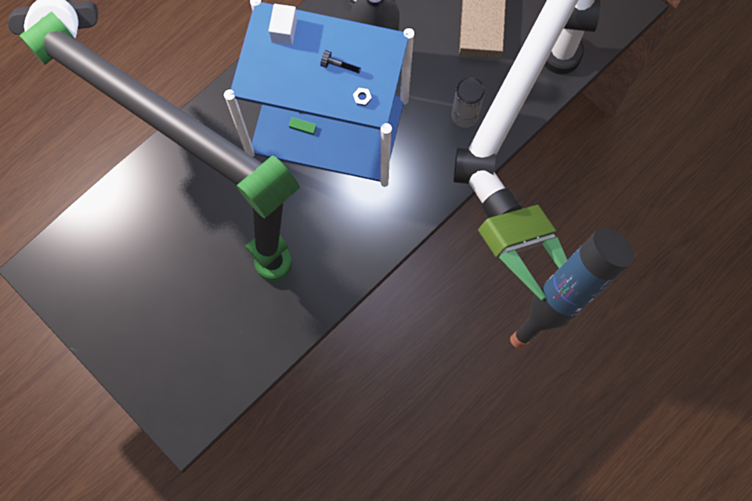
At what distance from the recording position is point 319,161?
2.040 m

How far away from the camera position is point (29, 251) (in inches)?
79.19

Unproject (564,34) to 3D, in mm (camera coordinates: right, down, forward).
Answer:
(353, -406, 1972)

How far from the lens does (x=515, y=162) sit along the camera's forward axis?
2.726 meters

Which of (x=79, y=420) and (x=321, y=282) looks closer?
(x=321, y=282)

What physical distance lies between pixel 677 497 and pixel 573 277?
106.5 cm

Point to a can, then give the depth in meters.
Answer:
(468, 102), 1.943 meters

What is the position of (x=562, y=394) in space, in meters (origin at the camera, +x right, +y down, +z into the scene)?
(0.457, 0.353, 2.583)

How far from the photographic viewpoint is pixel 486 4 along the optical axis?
6.873ft

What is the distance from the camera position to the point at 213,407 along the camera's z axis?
194.1 cm

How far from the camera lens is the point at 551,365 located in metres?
2.600

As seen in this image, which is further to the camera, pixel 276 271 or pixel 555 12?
pixel 276 271

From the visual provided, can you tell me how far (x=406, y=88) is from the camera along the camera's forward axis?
2006 mm

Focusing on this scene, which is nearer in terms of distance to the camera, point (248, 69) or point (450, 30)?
point (248, 69)

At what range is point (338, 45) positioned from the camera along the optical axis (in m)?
1.784

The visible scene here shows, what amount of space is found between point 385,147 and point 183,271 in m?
0.477

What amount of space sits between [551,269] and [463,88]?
83.9cm

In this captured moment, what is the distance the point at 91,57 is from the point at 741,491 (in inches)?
73.60
